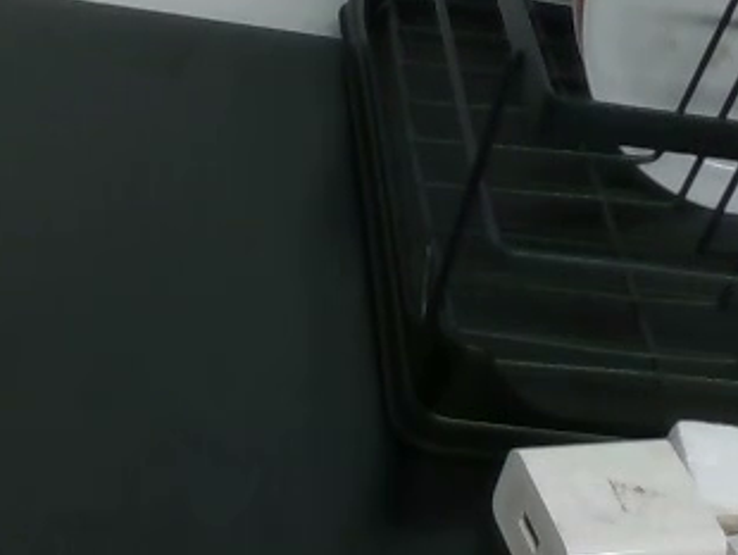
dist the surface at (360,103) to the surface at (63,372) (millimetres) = 239
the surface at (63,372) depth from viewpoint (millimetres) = 490
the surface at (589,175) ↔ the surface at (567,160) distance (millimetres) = 14
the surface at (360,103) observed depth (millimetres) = 674
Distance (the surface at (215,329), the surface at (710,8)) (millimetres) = 260
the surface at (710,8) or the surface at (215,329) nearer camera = surface at (215,329)
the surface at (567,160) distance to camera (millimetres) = 657
